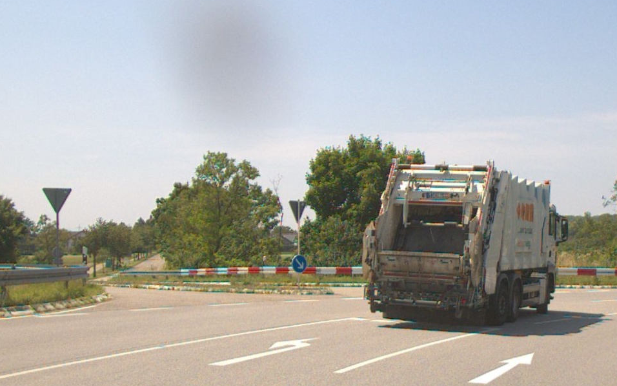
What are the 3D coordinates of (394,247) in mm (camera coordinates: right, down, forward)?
(1956, 1170, 23595)

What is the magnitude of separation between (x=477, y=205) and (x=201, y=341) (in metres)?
7.66

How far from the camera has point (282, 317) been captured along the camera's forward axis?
2386 cm

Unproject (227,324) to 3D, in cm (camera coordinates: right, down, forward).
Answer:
(-165, 255, 2143)

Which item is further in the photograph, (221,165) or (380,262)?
(221,165)

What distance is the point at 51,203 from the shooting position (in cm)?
3261

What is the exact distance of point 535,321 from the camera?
25.3 m

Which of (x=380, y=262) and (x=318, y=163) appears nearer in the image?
(x=380, y=262)

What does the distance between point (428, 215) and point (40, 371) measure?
1233cm

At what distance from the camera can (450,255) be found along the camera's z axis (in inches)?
859

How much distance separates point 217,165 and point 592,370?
6299cm

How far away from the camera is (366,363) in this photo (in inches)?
592

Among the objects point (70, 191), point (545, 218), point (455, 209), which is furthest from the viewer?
point (70, 191)

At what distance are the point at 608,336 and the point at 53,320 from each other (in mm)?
11460

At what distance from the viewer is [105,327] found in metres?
20.1

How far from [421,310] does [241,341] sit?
6481mm

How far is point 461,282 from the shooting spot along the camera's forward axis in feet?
71.8

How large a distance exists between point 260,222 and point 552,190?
135 feet

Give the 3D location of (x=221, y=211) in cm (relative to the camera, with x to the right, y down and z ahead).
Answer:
(-640, 132, 7821)

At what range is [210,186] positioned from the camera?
78.8 metres

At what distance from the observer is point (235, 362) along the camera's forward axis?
48.5 ft

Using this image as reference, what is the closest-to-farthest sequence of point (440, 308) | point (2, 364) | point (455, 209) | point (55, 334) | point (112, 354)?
point (2, 364)
point (112, 354)
point (55, 334)
point (440, 308)
point (455, 209)

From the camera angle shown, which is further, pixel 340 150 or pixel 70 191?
pixel 340 150
